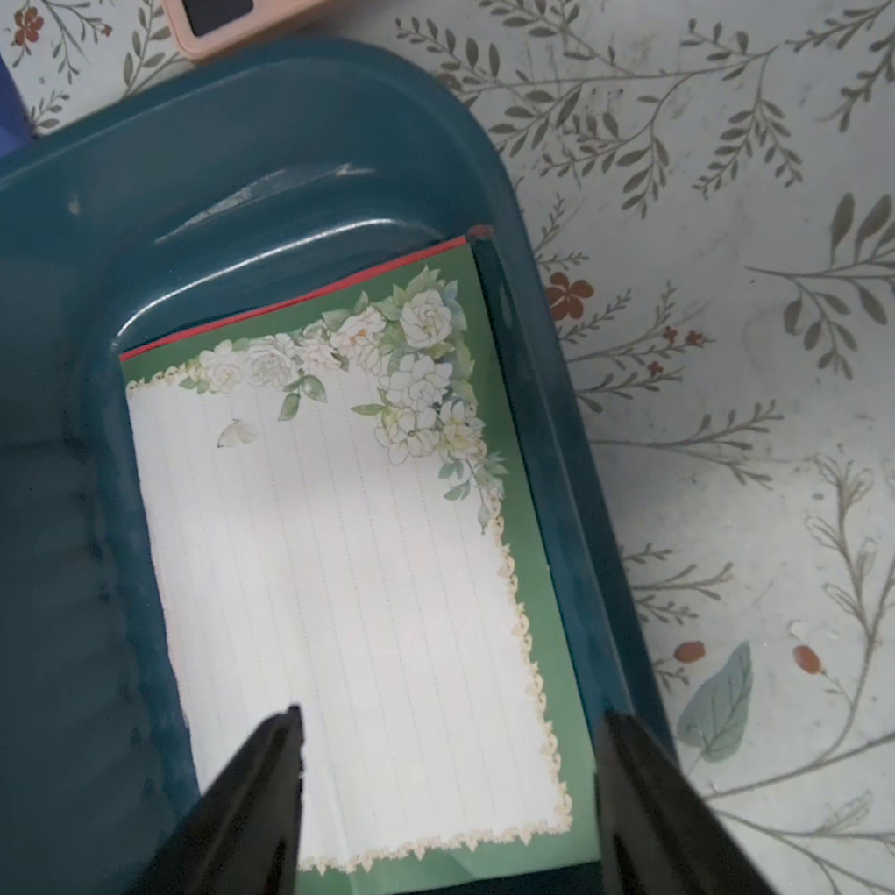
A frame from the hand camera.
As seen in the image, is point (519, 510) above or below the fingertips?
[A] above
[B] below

A

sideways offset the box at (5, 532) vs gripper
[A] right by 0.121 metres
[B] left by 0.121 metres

B

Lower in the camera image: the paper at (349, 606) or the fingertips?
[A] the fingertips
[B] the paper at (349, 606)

A

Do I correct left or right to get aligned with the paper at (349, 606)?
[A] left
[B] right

A

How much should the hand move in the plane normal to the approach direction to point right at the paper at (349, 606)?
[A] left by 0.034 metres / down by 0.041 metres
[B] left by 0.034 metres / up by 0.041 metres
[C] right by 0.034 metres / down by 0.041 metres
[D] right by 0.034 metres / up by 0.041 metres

A

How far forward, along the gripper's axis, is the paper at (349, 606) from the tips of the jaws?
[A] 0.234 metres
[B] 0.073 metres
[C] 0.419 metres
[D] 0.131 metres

B

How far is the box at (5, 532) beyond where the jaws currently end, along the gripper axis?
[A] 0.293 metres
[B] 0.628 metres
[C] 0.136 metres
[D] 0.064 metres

D

